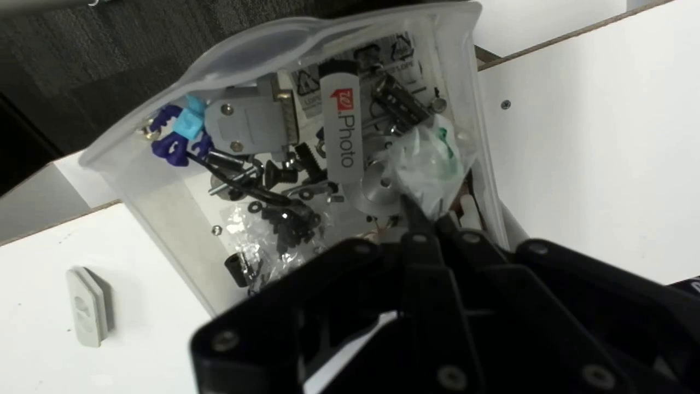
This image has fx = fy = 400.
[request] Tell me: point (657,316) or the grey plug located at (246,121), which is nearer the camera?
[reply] Point (657,316).
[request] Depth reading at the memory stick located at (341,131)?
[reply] About 174 millimeters.
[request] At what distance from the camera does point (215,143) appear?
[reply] About 179 millimeters.
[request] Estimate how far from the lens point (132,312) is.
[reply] About 394 millimeters.
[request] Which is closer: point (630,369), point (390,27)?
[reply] Point (630,369).
